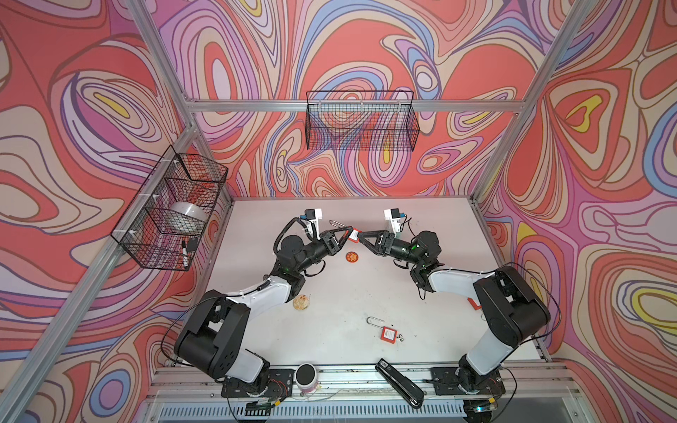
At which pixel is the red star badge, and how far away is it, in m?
(352, 257), 1.023 m
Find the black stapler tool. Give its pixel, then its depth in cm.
(412, 394), 67.6 cm
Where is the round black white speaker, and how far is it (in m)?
(305, 374), 0.714 m
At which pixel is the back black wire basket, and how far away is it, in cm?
(377, 120), 100.4 cm
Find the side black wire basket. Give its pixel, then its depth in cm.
(160, 229), 75.0 cm
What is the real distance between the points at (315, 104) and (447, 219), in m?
0.742
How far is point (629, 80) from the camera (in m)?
0.606
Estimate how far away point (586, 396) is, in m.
0.718
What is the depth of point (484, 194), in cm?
123.5
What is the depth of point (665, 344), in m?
0.540
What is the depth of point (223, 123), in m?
0.981
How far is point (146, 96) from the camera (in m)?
0.754
